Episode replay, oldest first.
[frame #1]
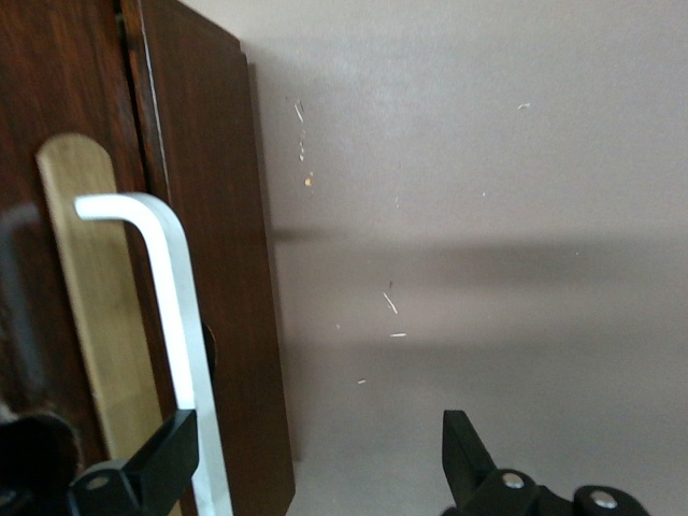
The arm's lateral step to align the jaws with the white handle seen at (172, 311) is 47 mm left.
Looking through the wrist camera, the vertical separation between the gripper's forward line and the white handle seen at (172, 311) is 48 mm up.
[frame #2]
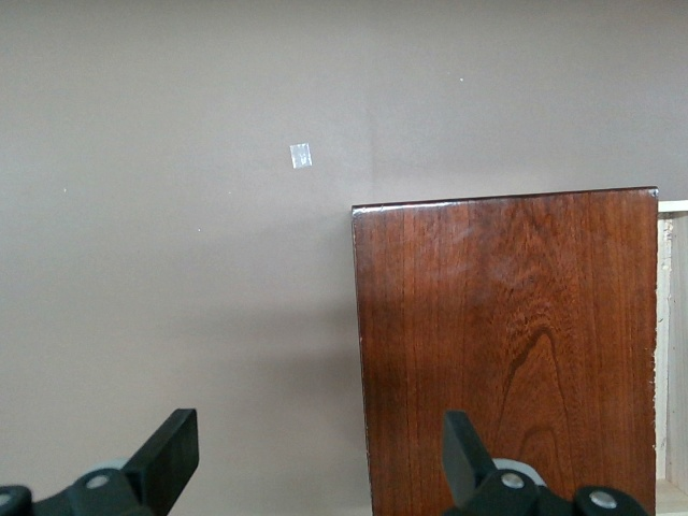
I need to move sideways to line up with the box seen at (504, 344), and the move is 144 mm right.
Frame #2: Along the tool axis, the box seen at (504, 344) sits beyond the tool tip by 188 mm.
